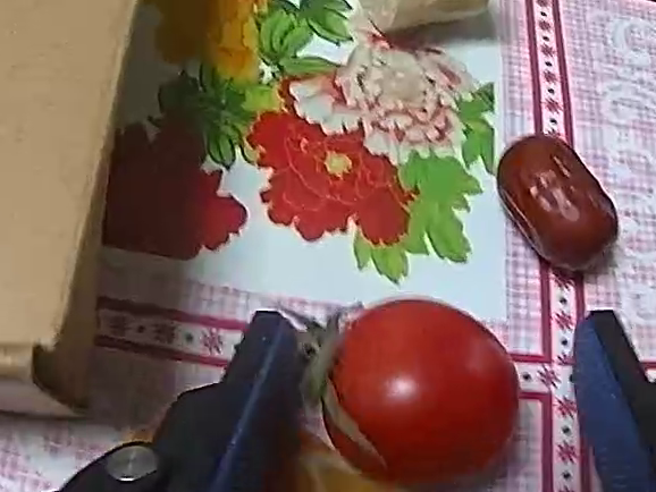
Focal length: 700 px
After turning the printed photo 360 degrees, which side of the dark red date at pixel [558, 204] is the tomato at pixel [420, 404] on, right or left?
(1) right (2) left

(2)

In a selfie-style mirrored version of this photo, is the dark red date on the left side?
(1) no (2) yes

(2)

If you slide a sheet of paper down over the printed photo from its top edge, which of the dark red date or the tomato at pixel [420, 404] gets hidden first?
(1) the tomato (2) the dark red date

(2)

